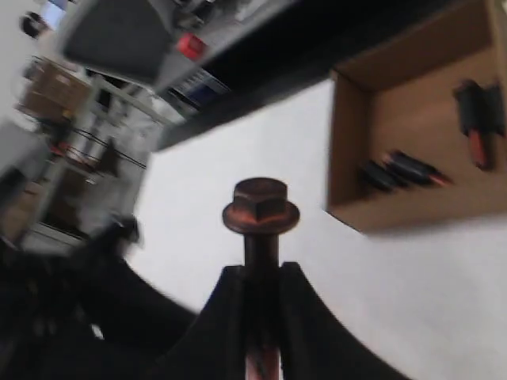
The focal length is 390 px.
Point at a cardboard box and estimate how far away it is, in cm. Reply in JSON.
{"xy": [394, 103], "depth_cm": 38.4}
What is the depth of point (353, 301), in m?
0.33
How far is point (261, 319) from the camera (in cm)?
10.7
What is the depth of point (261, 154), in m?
0.54
